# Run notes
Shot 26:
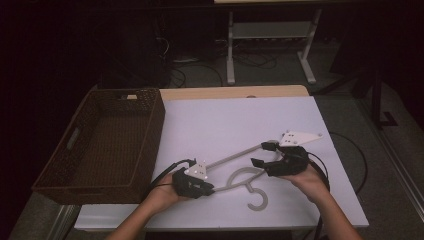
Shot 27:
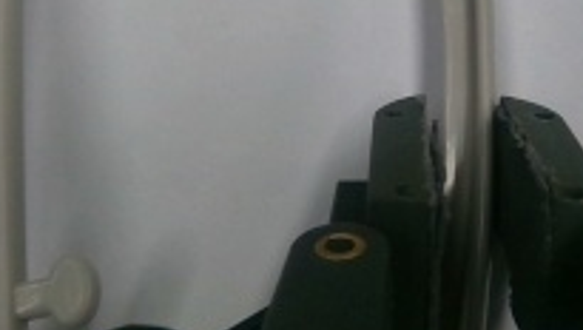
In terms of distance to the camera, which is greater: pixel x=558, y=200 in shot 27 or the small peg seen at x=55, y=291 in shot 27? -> small peg seen at x=55, y=291 in shot 27
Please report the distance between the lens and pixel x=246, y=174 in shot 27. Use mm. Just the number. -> 119
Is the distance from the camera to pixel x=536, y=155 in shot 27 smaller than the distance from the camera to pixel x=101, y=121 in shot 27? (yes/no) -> Yes.
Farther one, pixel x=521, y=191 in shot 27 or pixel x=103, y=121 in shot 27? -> pixel x=103, y=121 in shot 27
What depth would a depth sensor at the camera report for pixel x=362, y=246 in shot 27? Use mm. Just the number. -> 70
